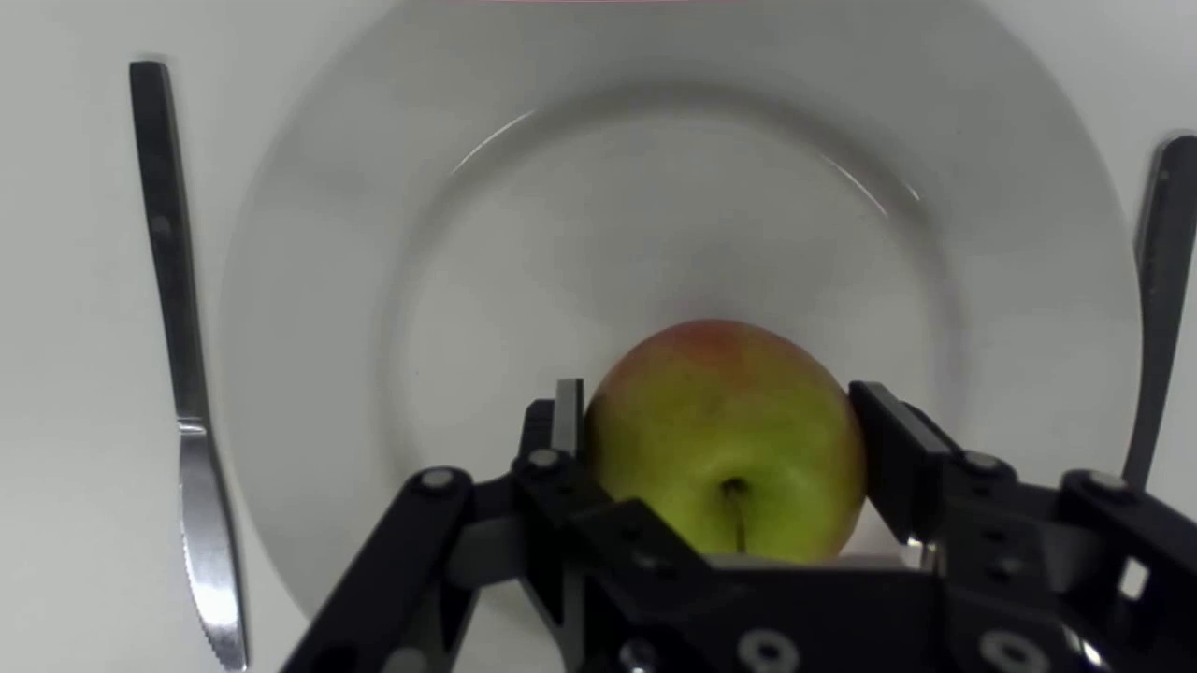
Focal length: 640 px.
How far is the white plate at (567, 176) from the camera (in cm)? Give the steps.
True span ≈ 26.8 cm
Edge pixels: (219, 331), (1104, 174)
Apparent span = √((1104 - 219)² + (331 - 174)²) = 899 px
Distance = focal length · true span / apparent span = 640 · 26.8 / 899 = 19.1 cm
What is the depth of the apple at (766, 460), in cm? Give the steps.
True span ≈ 6.4 cm
Edge pixels: (616, 365), (857, 517)
Apparent span = √((857 - 616)² + (517 - 365)²) = 285 px
Distance = focal length · true span / apparent span = 640 · 6.4 / 285 = 14.4 cm
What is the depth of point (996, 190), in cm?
18.9
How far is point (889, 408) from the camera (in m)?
0.147
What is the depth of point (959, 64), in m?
0.186
